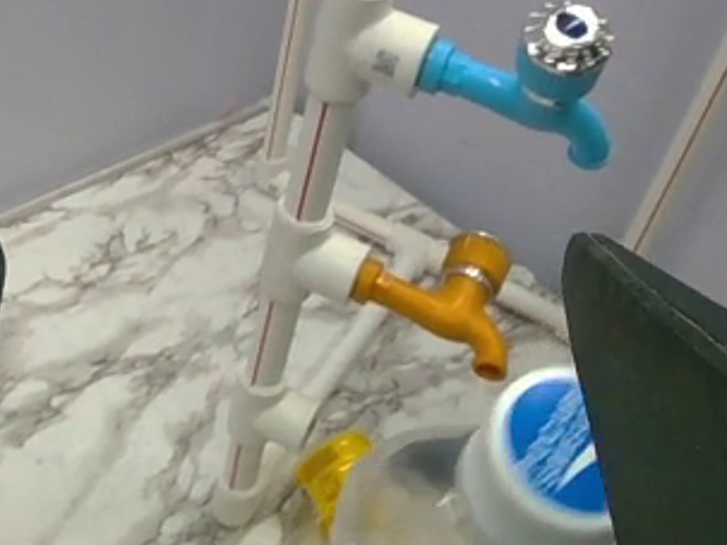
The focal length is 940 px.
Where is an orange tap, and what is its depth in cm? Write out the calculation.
Position in the image: (452, 308)
Endpoints: (427, 329), (485, 235)
Apparent size = √((485 − 427)² + (329 − 235)²) = 110 px
Physical size ≈ 6.7 cm
Distance from the camera = focal length × physical size ÷ apparent size = 940 × 6.7 ÷ 110 = 57.3 cm
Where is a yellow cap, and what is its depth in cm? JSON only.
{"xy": [325, 469], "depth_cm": 70.3}
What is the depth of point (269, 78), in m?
1.202
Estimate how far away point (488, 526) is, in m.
0.164
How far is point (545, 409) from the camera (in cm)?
16.4
